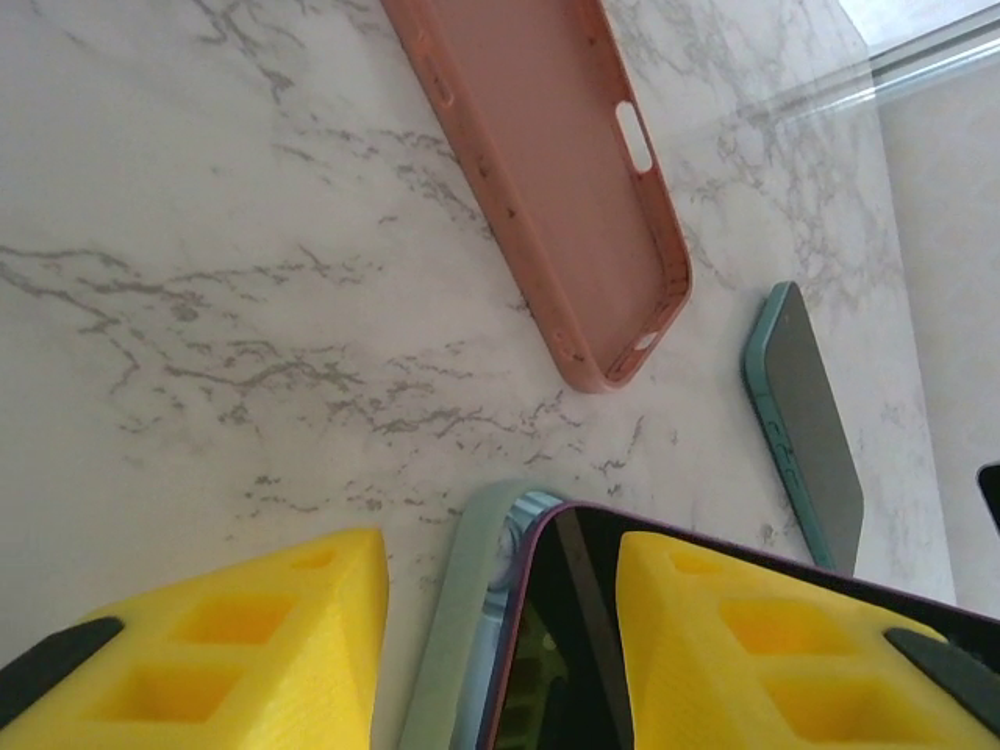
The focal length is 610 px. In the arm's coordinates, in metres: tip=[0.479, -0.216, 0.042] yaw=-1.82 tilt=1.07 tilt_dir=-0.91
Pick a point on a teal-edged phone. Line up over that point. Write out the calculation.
Teal-edged phone: at (786, 378)
Spot straight below the gripper: (396, 555)
Gap right in the picture: about 0.190 m
Gap up in the picture: about 0.067 m
Picture right, in the arm's axes = (cos(yaw), sin(yaw)) = (cos(-1.82), sin(-1.82)) = (-0.247, -0.969)
Picture up, in the arm's axes = (-sin(yaw), cos(yaw)) = (0.969, -0.247)
Move = gap right * picture right + gap up * picture up = 0.190 * (-0.247, -0.969) + 0.067 * (0.969, -0.247) = (0.018, -0.201) m
Target = tip + move = (0.479, -0.216) + (0.018, -0.201) = (0.497, -0.417) m
Distance to move = sqrt(0.018^2 + (-0.201)^2) = 0.202 m
Lined up already (within 0.02 m)? 0.202 >= 0.02, so no
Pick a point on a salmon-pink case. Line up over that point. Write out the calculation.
Salmon-pink case: at (522, 77)
Spot straight below the gripper: (396, 555)
Gap right in the picture: about 0.027 m
Gap up in the picture: about 0.117 m
Picture right, in the arm's axes = (cos(yaw), sin(yaw)) = (cos(-1.82), sin(-1.82)) = (-0.247, -0.969)
Picture up, in the arm's axes = (-sin(yaw), cos(yaw)) = (0.969, -0.247)
Move = gap right * picture right + gap up * picture up = 0.027 * (-0.247, -0.969) + 0.117 * (0.969, -0.247) = (0.107, -0.055) m
Target = tip + move = (0.479, -0.216) + (0.107, -0.055) = (0.586, -0.271) m
Distance to move = sqrt(0.107^2 + (-0.055)^2) = 0.120 m
Lined up already (within 0.02 m)? 0.120 >= 0.02, so no
